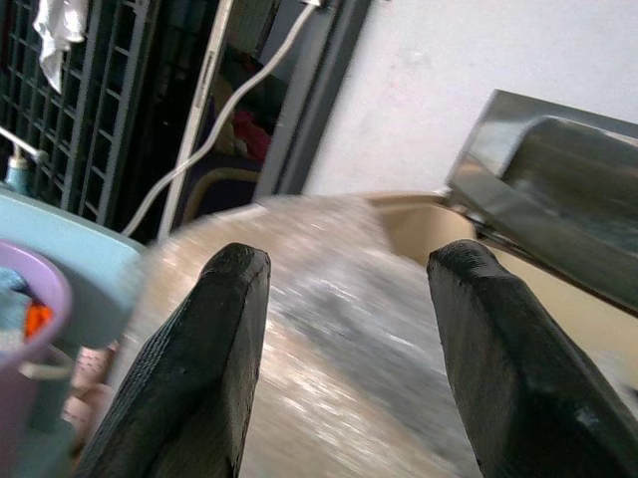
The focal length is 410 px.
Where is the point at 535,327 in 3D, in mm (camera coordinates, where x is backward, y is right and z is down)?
(-64, 34, 15)

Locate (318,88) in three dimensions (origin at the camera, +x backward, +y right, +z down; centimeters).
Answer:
(-81.5, -0.2, -29.5)

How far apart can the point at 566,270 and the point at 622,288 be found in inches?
2.03

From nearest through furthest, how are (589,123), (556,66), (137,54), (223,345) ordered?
(223,345), (589,123), (556,66), (137,54)

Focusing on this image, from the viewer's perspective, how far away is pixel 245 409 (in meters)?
0.076

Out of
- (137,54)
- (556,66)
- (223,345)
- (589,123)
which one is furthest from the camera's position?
(137,54)

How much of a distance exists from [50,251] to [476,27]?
75.4 cm

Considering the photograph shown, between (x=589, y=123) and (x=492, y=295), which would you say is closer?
(x=492, y=295)

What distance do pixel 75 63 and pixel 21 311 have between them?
112.2 centimetres

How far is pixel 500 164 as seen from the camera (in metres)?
0.485

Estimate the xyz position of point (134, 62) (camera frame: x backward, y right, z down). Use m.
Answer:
(-1.220, -0.564, -0.522)

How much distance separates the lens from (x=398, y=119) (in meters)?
0.727

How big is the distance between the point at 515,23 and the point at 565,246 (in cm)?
36.4

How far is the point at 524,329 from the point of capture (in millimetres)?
64

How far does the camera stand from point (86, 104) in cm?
129.6

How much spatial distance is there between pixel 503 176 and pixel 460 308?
1.480ft

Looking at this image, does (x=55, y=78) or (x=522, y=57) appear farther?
(x=55, y=78)

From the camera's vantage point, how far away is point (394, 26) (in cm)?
73.7

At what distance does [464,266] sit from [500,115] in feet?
1.528

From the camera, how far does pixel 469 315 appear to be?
0.078m

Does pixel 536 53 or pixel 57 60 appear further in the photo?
pixel 57 60

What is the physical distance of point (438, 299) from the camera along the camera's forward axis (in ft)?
0.336

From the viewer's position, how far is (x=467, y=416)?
8.1cm
